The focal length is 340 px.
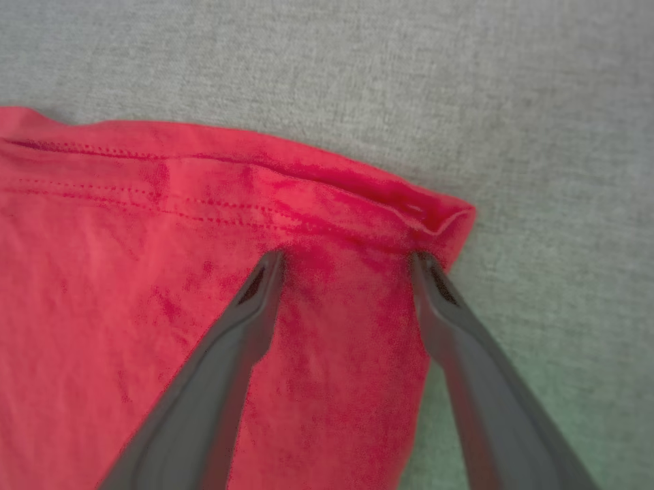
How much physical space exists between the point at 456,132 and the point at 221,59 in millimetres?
101

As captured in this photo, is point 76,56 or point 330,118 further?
point 76,56

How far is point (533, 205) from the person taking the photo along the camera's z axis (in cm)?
10.6

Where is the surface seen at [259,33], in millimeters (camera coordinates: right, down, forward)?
(-28, -87, 135)

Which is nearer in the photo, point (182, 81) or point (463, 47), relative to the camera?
point (463, 47)

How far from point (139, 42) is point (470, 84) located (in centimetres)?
14.4

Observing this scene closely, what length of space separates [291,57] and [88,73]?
0.329 ft

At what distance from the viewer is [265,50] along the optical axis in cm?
13.5

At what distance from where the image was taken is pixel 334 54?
0.418ft

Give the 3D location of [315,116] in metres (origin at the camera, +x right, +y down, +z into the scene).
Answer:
(-0.004, -0.051, 0.130)

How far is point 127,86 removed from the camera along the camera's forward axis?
151 millimetres

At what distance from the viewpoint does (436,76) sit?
118 mm

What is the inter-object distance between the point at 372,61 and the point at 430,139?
1.47 inches

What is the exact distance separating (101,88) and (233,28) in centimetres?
7.0

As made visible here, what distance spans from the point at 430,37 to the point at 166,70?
0.11 m

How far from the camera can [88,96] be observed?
0.16m

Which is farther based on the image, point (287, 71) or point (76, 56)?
point (76, 56)

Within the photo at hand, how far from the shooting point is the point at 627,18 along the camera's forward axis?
0.10m

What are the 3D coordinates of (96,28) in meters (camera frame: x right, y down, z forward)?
(-0.107, -0.100, 0.152)

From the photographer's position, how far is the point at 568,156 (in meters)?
0.10

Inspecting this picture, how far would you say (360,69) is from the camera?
125 mm
